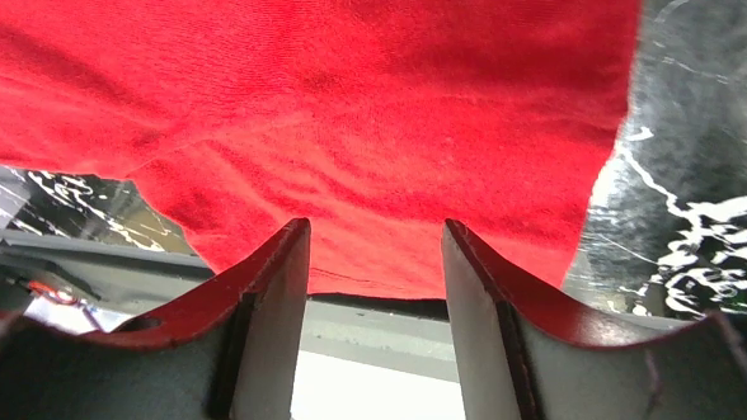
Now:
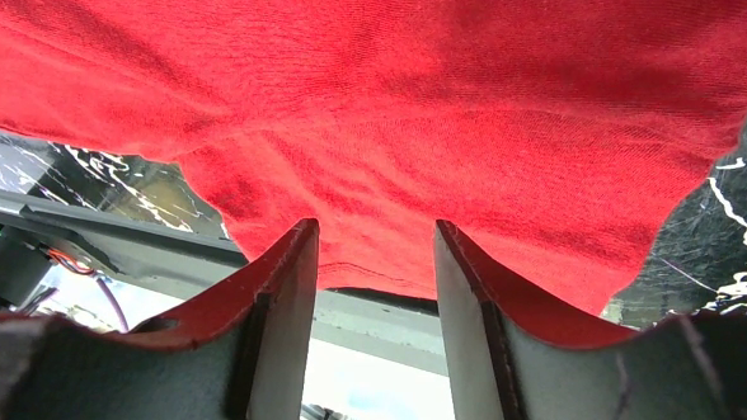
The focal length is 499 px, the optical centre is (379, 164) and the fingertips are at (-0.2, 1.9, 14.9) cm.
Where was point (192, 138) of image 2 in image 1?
[142, 153]
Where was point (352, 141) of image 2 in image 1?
[291, 143]
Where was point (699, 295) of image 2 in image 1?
[643, 268]
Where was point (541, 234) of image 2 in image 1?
[481, 220]
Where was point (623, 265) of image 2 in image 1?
[561, 244]
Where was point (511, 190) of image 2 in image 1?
[447, 179]
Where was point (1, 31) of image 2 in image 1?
out of view
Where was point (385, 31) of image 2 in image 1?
[295, 31]
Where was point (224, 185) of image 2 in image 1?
[180, 198]
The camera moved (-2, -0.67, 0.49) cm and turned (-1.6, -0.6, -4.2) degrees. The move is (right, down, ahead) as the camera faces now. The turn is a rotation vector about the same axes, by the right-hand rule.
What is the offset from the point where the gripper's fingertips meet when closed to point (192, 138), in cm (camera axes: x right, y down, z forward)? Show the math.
Match in image 1: (142, 153)
Lens distortion: small
With the camera's turn undone = (142, 153) rotated by (1.6, 0.6, 4.2) degrees = (150, 122)
Shift in x = 150 - 192 = -42 px
Pixels from centre = 150 - 379 = -229 px
Depth = (focal length * move right - pixels from centre * move ahead) / shift = (499 * (-2) - (-229) * 0.49) / (-42) = (-998 - (-112.21)) / (-42) = -885.79 / (-42) = 21.1 cm
Right of the camera = (x - centre x) * depth / focal length = (192 - 379) * 21.1 / 499 = -7.9 cm
Down from the camera = (y - centre y) * depth / focal length = (138 - 164) * 21.1 / 499 = -1.1 cm
From the fingertips = (right, down, depth) - fingertips = (-7.9, -1.1, 21.1) - (-0.2, 1.9, 14.9) = (-7.7, -3.0, 6.2) cm
Between the fingers? no
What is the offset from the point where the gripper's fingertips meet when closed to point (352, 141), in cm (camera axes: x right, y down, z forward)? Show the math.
Match in image 1: (291, 143)
Lens distortion: small
With the camera's turn undone = (291, 143) rotated by (1.6, 0.6, 4.2) degrees = (299, 123)
Shift in x = 299 - 352 = -53 px
Pixels from centre = 299 - 379 = -80 px
Depth = (focal length * move right - pixels from centre * move ahead) / shift = (499 * (-2) - (-80) * 0.49) / (-53) = (-998 - (-39.2)) / (-53) = -958.8 / (-53) = 18.1 cm
Right of the camera = (x - centre x) * depth / focal length = (352 - 379) * 18.1 / 499 = -1.0 cm
Down from the camera = (y - centre y) * depth / focal length = (141 - 164) * 18.1 / 499 = -0.8 cm
From the fingertips = (right, down, depth) - fingertips = (-1.0, -0.8, 18.1) - (-0.2, 1.9, 14.9) = (-0.8, -2.7, 3.2) cm
Between the fingers? no
